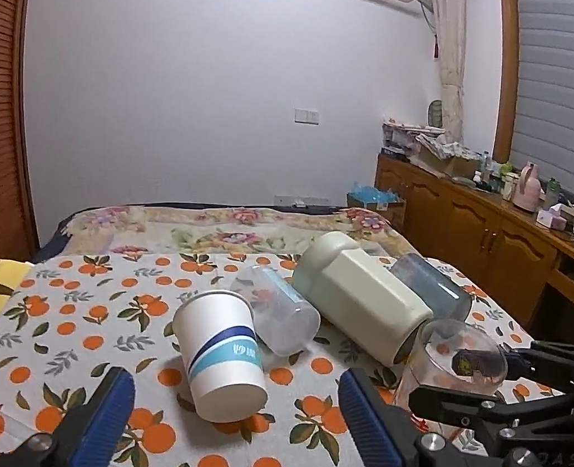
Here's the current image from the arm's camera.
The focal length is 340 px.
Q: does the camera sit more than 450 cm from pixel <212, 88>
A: Nope.
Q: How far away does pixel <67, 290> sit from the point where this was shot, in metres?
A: Pixel <67, 290> sits 0.337 m from the camera.
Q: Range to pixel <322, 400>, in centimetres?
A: Along the camera's viewing axis, pixel <322, 400> is 25.6 cm out.
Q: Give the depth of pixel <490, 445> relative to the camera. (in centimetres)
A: Pixel <490, 445> appears at a camera distance of 10.7 cm.
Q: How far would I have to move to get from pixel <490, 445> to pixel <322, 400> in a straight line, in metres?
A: The straight-line distance between pixel <490, 445> and pixel <322, 400> is 0.169 m.
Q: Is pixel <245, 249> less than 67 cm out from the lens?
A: Nope.
